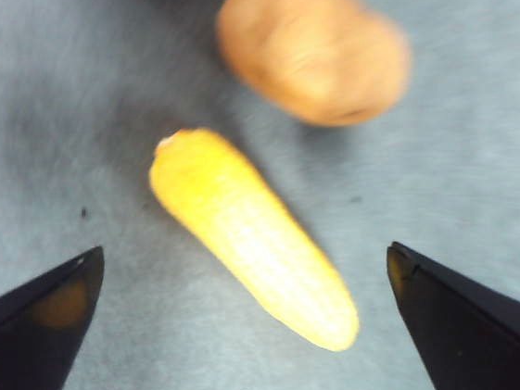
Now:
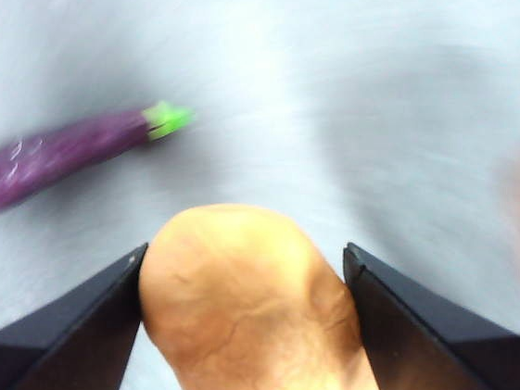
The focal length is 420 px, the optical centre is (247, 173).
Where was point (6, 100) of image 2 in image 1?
out of view
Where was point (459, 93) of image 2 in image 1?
out of view
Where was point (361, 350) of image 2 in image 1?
moved
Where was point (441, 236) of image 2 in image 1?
out of view
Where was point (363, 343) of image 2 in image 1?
moved
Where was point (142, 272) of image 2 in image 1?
moved
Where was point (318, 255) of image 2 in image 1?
moved
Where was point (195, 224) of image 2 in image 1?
moved
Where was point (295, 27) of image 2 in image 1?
out of view
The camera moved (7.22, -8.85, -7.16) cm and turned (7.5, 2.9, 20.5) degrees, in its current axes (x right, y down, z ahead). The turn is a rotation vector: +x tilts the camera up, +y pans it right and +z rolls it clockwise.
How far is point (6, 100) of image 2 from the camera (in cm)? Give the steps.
Same point in image 1: out of view, so can't triangulate
Depth: about 32.2 cm
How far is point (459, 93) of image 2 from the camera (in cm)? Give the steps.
Same point in image 1: out of view, so can't triangulate
Depth: about 42.6 cm
